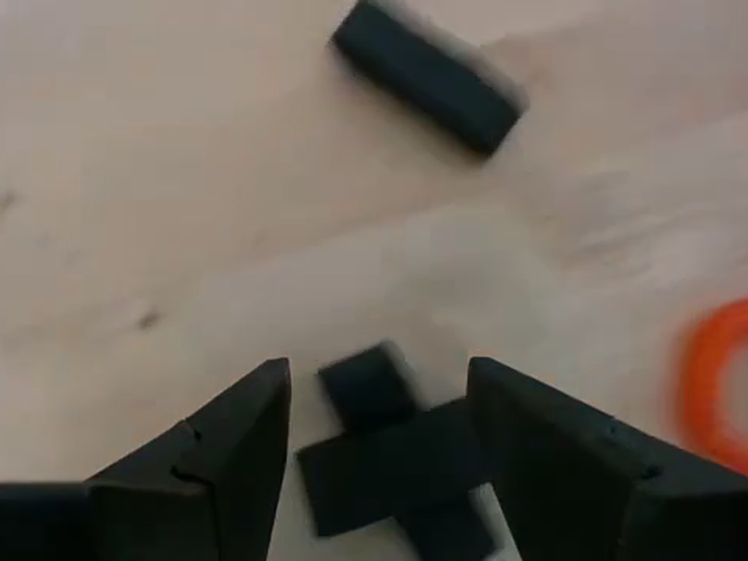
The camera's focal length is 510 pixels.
to point at the black cross-shaped clip at pixel <391, 451> how must the gripper move in left right and up down
Right: 0.3 centimetres, then down: 1.8 centimetres.
